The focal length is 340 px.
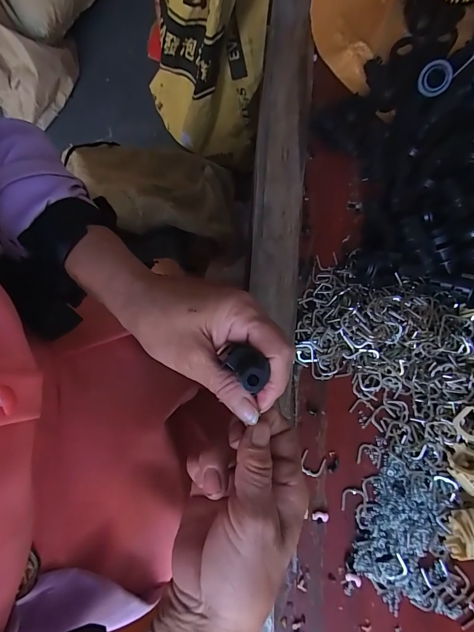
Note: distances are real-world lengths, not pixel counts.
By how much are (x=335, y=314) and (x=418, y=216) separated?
0.120 metres

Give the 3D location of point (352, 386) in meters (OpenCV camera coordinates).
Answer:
(0.097, 0.059, 0.286)

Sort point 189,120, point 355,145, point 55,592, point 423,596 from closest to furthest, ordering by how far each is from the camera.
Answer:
point 55,592
point 423,596
point 355,145
point 189,120

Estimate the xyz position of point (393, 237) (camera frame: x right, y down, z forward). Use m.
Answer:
(0.135, -0.068, 0.293)

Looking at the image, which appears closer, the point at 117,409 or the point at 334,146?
the point at 117,409

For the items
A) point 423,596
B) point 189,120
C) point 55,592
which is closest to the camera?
point 55,592

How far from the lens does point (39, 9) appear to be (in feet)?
3.598

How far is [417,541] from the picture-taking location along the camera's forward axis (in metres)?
0.257

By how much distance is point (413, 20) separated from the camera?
0.370 meters

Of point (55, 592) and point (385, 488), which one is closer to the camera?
point (55, 592)

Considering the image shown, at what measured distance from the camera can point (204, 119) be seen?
100.5 centimetres

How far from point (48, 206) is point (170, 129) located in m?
1.058

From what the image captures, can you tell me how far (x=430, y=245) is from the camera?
296 mm

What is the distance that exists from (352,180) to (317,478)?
27.1 centimetres

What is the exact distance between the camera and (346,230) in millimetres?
319

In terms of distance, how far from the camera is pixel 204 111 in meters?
0.988

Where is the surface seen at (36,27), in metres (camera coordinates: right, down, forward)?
(-0.649, -0.930, 1.094)

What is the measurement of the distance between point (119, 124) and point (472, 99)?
1.219 meters

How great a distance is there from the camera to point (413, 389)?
284mm

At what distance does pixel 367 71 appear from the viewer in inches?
13.56

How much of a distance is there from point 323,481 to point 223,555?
0.133 m

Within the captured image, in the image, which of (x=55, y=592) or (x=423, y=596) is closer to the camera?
(x=55, y=592)

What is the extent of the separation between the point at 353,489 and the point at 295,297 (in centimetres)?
16.1
